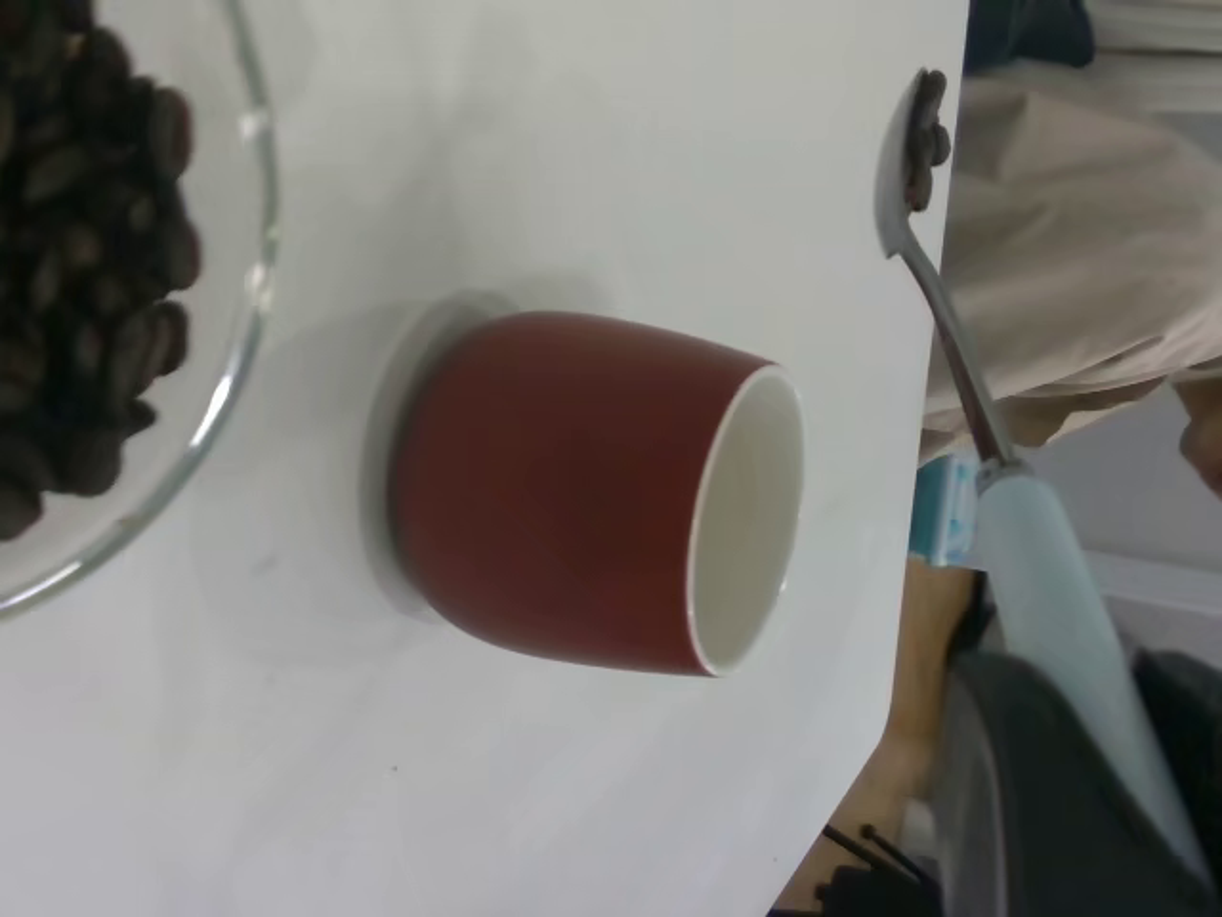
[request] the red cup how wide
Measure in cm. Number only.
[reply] 11.6
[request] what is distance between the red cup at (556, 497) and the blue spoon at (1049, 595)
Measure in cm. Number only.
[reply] 16.9
